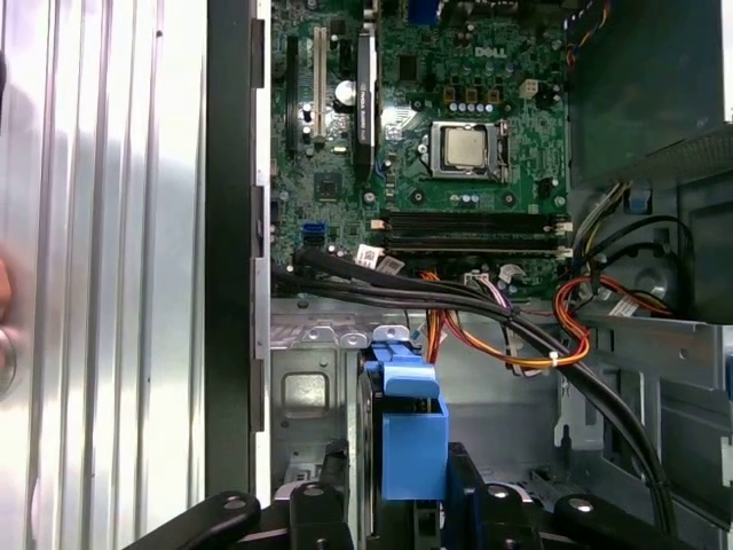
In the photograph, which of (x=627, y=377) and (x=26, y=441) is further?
(x=26, y=441)

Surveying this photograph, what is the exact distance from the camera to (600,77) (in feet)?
1.11

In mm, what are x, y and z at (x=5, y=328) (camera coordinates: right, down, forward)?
(-280, 37, 346)

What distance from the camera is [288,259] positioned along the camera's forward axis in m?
0.35

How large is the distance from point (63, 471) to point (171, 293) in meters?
0.16

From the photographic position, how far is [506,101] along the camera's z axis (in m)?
0.37

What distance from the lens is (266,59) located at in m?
0.20

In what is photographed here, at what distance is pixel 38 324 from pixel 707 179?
1.788 ft

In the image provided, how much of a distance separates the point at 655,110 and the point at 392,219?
186 millimetres

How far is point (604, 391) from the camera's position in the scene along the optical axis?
0.894ft

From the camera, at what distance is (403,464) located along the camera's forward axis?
0.445 ft

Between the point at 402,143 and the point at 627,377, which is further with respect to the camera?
the point at 402,143

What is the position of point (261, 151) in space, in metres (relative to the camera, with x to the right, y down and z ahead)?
(-0.047, -0.058, 0.202)

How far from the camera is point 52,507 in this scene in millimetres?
346

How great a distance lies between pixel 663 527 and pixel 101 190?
17.27 inches

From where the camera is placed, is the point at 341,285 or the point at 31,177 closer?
the point at 341,285

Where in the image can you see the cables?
[515, 328]

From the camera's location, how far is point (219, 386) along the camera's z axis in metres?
0.19
